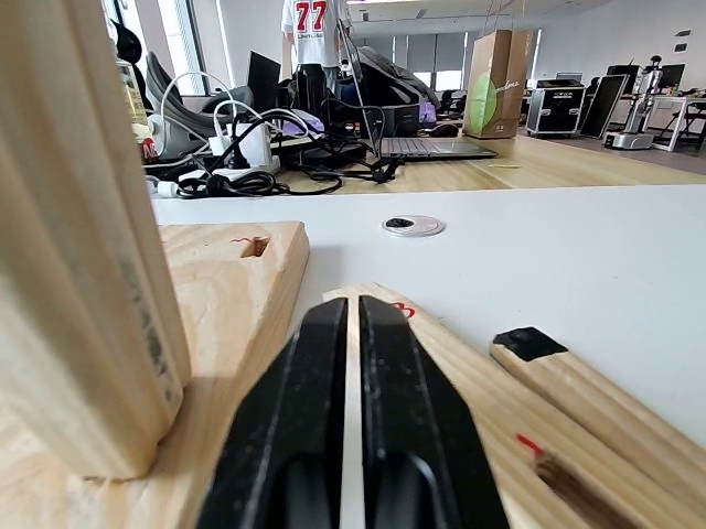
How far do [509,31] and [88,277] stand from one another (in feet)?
3.838

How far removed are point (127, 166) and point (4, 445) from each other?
9.0 cm

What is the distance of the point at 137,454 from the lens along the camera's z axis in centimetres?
8.7

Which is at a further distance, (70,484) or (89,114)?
(70,484)

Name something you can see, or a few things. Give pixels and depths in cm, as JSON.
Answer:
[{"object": "plank", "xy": [463, 364], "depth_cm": 13.1}]

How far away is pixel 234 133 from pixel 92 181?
0.517 metres

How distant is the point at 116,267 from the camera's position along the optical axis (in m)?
0.076

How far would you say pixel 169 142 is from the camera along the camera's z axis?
0.581 m

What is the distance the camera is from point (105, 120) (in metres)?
0.068

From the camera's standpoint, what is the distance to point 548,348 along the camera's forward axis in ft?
0.470

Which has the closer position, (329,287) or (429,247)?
(329,287)

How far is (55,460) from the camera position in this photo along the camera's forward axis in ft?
0.300

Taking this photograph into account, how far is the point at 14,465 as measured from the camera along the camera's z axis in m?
0.089

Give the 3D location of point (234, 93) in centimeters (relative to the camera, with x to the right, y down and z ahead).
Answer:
(-20.9, -33.8, 59.3)

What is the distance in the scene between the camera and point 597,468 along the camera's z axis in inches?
3.66

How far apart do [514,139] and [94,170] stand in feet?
3.616

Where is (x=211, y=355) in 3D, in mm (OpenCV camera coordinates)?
(-56, 28, 132)
